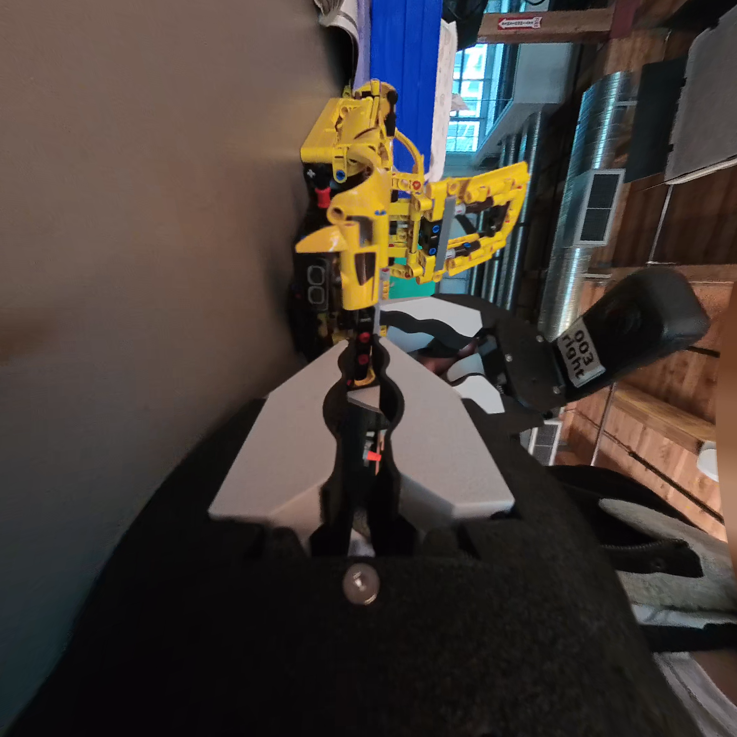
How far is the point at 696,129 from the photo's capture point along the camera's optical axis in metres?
0.632

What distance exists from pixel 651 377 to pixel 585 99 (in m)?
2.879

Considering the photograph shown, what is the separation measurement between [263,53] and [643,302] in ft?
0.657

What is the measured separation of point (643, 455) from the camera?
10.635 ft

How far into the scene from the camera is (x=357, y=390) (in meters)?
0.166

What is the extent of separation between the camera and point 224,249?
0.304ft

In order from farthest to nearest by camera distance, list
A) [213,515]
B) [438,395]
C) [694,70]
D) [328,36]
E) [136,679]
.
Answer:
1. [694,70]
2. [328,36]
3. [438,395]
4. [213,515]
5. [136,679]

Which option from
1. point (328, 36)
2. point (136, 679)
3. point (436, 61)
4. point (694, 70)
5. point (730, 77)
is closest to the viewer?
point (136, 679)

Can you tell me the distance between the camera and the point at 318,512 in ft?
0.228

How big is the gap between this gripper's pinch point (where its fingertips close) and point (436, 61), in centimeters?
54.4

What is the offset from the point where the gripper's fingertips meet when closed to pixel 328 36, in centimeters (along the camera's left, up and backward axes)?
(2.7, 20.8, -5.5)

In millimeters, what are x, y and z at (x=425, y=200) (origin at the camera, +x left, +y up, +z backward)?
(-35, 102, -187)

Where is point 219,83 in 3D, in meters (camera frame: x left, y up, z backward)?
(0.042, 0.079, -0.086)

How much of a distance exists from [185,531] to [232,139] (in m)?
0.107

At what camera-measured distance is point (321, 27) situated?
7.48 inches

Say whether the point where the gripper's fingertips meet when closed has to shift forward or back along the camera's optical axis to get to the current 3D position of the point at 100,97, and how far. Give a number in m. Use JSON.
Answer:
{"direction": "back", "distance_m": 0.100}

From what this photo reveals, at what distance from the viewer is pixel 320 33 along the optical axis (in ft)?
0.616

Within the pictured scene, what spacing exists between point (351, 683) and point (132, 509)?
53mm

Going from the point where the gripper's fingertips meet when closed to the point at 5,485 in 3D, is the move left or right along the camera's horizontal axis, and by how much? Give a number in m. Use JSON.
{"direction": "left", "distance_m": 0.049}

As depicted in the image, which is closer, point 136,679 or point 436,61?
point 136,679

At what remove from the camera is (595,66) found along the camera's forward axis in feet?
11.252

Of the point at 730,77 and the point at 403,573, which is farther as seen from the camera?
the point at 730,77

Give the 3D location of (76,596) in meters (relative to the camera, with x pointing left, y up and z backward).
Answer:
(0.049, -0.038, -0.052)

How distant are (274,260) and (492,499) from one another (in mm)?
119

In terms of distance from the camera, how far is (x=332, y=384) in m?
0.101

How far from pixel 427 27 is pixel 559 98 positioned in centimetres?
588.4
